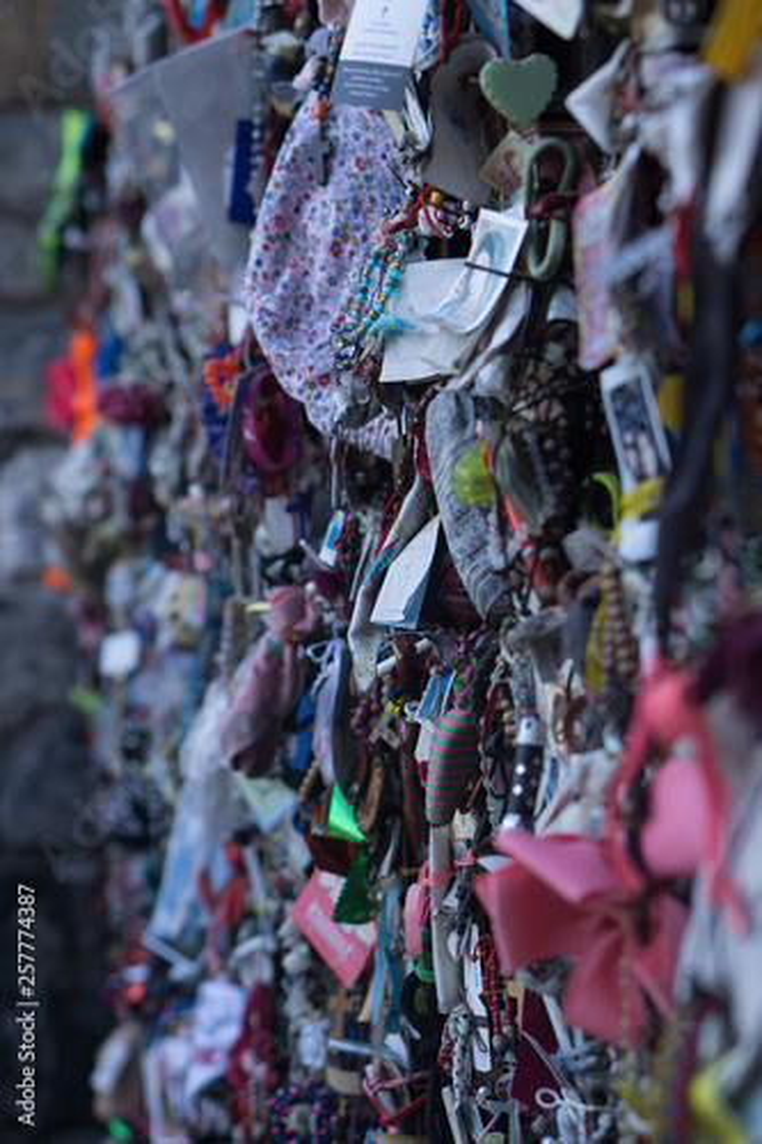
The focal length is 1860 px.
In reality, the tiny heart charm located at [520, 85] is 0.04 m wide.
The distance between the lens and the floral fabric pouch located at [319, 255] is 1.18 m.
